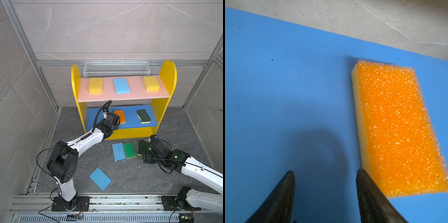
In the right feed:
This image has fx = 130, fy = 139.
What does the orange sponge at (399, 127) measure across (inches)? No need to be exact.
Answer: 3 inches or so.
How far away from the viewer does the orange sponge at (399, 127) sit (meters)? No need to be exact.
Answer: Close to 0.11 meters.
